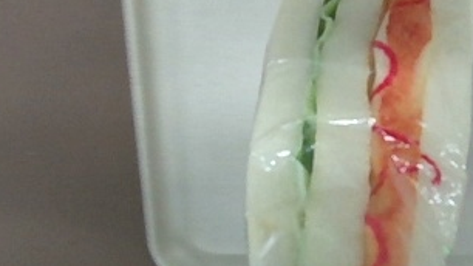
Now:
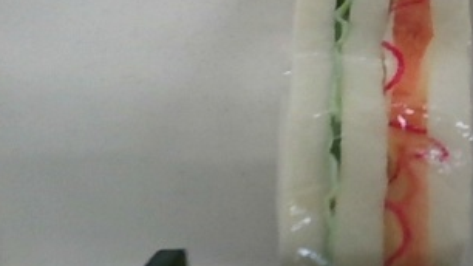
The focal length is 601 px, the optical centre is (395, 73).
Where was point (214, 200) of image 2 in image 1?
hidden
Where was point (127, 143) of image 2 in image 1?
hidden
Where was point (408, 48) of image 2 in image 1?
moved
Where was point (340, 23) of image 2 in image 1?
moved
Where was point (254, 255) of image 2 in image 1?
hidden
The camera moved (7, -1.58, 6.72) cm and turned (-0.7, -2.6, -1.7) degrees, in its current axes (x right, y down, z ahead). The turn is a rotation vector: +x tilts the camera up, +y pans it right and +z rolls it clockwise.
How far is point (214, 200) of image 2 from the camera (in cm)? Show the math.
Match in image 1: hidden, so can't triangulate
Estimated depth: about 23.7 cm
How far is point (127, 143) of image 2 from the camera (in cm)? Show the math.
Match in image 1: hidden, so can't triangulate
Estimated depth: about 22.8 cm
